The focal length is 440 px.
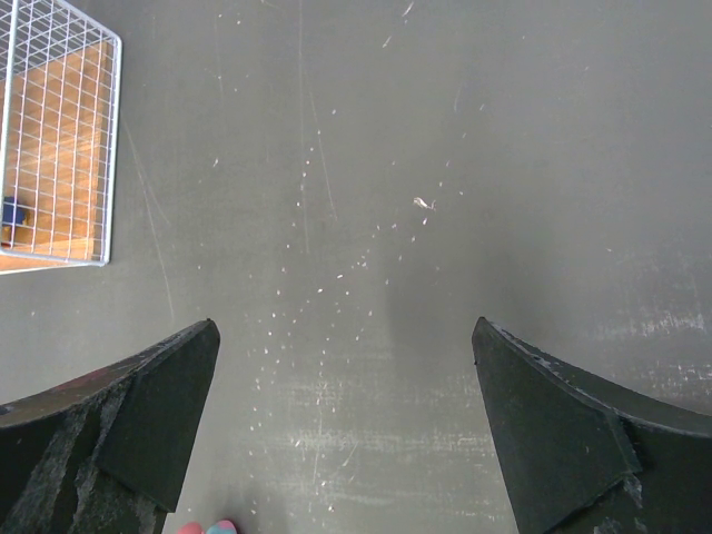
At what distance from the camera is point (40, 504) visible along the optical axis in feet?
0.213

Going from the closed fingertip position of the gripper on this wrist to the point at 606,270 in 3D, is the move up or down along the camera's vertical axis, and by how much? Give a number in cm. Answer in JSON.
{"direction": "up", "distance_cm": 2.0}

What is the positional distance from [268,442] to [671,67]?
29.9 centimetres

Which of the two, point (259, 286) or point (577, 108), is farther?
point (259, 286)

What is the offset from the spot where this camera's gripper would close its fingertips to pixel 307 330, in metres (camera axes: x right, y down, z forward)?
(-0.026, 0.017, 0.123)

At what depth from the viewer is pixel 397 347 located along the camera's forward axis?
0.811 feet

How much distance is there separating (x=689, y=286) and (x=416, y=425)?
14.7cm

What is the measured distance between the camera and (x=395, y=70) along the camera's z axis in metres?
0.264

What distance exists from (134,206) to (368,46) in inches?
8.69

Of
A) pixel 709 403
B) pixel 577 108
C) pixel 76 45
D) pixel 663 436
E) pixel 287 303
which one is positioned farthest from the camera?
pixel 76 45

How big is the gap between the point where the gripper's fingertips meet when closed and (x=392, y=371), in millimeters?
108

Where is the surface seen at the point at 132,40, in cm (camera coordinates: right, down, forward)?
(-19.1, -19.7, 36.9)

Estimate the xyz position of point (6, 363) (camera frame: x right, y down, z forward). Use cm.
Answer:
(-32.7, 8.6, 40.3)

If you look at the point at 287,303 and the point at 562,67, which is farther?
the point at 287,303

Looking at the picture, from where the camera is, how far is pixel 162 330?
32.3cm

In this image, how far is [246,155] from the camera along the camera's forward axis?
1.003 feet

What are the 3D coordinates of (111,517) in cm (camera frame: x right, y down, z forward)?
(-4.7, 4.8, 8.4)

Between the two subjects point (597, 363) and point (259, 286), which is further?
point (259, 286)

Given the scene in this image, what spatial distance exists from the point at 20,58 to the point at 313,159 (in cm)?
34.3

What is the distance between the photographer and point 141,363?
0.102m

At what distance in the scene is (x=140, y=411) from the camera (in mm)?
95

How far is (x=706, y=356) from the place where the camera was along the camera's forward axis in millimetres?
189

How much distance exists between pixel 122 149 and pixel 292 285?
20.6 cm

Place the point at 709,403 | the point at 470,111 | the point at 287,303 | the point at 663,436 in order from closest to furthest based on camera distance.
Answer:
the point at 663,436
the point at 709,403
the point at 470,111
the point at 287,303

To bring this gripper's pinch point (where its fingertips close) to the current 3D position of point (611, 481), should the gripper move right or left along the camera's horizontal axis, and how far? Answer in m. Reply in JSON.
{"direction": "right", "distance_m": 0.047}

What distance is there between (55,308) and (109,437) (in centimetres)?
36.8

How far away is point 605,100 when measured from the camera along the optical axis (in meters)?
0.214
